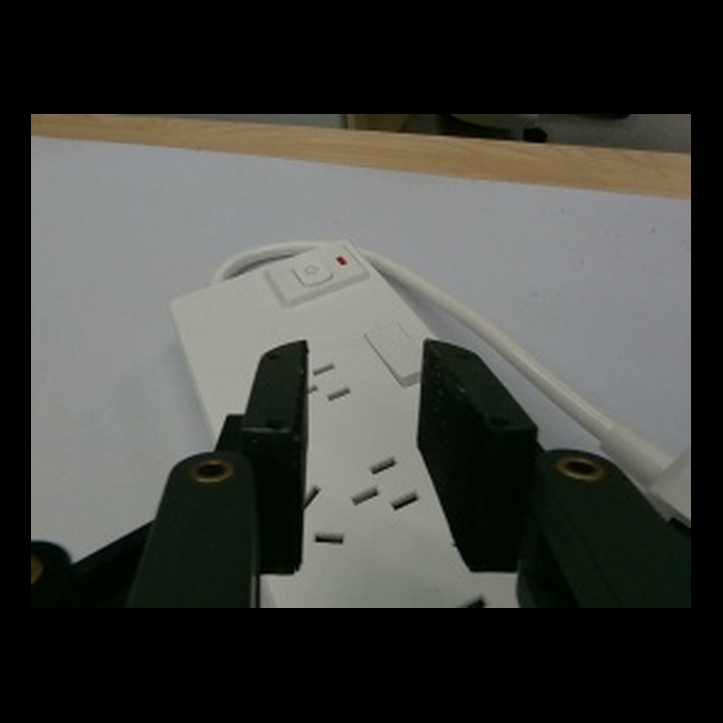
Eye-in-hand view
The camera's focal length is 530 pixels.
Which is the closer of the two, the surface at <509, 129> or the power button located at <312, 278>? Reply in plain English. The power button located at <312, 278> is nearer.
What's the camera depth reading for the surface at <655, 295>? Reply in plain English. It's 9.2 inches away.
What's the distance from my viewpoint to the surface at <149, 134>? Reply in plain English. About 18.0 inches from the camera.
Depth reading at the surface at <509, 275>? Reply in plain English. It's about 9.8 inches away.
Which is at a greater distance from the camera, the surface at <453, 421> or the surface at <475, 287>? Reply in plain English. The surface at <475, 287>, I'd say.
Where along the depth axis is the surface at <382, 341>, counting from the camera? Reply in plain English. Approximately 7.5 inches.
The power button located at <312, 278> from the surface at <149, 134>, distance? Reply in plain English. It's about 13.4 inches.
